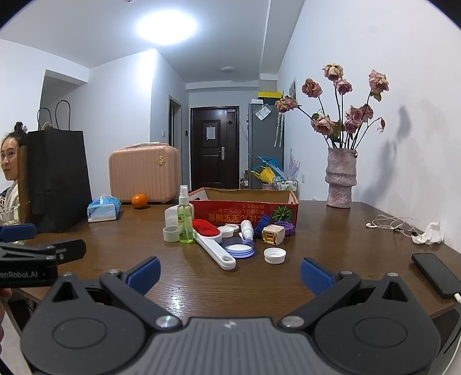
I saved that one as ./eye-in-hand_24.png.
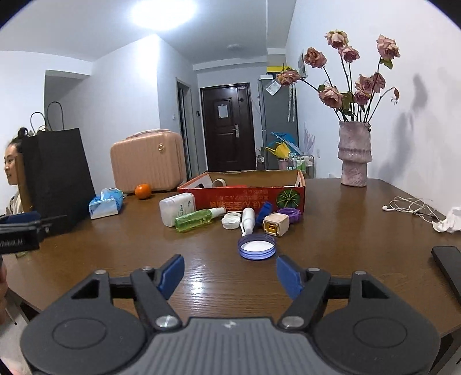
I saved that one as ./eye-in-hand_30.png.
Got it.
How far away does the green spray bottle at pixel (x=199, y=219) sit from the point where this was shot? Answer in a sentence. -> The estimated depth of the green spray bottle at pixel (x=199, y=219) from the camera is 488 millimeters.
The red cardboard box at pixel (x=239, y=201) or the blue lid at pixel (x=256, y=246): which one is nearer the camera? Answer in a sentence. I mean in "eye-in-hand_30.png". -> In the depth comparison of the red cardboard box at pixel (x=239, y=201) and the blue lid at pixel (x=256, y=246), the closer one is the blue lid.
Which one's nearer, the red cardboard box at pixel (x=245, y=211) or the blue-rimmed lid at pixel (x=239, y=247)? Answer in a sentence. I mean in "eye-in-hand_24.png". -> Looking at the red cardboard box at pixel (x=245, y=211) and the blue-rimmed lid at pixel (x=239, y=247), the camera sits closer to the blue-rimmed lid.
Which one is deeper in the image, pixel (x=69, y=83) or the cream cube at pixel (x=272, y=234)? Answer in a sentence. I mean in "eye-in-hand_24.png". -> Of the cream cube at pixel (x=272, y=234) and pixel (x=69, y=83), the one farther from the camera is pixel (x=69, y=83).
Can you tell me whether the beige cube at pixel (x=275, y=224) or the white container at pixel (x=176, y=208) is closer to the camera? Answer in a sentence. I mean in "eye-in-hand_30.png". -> Of the beige cube at pixel (x=275, y=224) and the white container at pixel (x=176, y=208), the lower depth value goes to the beige cube.
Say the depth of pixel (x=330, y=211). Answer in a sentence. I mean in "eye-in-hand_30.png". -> The scene depth at pixel (x=330, y=211) is 514 millimeters.
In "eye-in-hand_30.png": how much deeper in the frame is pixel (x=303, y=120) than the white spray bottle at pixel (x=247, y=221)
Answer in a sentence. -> The additional distance from the camera to pixel (x=303, y=120), beyond the white spray bottle at pixel (x=247, y=221), is 2071 millimeters.
